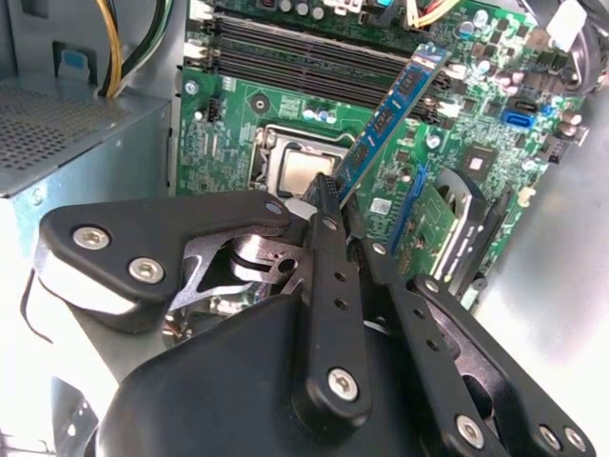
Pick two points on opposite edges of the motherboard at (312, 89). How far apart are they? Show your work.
True size ≈ 24.0 cm
Opposite edges: (186, 40), (541, 178)
Apparent size = sqrt((541 - 186)^2 + (178 - 40)^2) = 381 px
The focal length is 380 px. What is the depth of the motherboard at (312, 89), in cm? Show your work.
Distance = focal length * true size / apparent size = 380 * 24.0 / 381 = 23.9 cm
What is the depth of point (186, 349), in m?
0.07
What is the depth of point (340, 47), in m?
0.21
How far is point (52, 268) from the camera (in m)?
0.07
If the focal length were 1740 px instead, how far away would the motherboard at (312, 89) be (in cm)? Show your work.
Distance = focal length * true size / apparent size = 1740 * 24.0 / 381 = 109.6 cm
